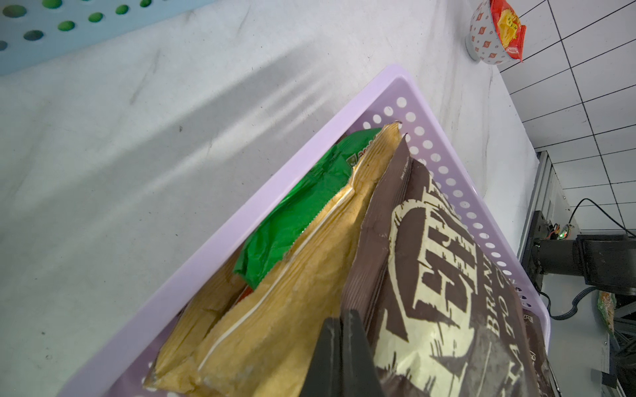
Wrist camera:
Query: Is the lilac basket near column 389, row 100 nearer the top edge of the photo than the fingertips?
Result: yes
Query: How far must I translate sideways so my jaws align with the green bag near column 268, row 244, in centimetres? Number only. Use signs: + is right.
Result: -3.4
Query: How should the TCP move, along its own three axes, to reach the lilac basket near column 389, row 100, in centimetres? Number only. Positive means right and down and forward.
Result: [+5.3, -7.2, +15.1]
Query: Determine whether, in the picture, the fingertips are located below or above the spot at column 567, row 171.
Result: below
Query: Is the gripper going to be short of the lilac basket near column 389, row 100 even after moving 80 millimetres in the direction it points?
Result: yes
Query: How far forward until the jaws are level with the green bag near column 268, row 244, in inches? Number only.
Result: 1.5
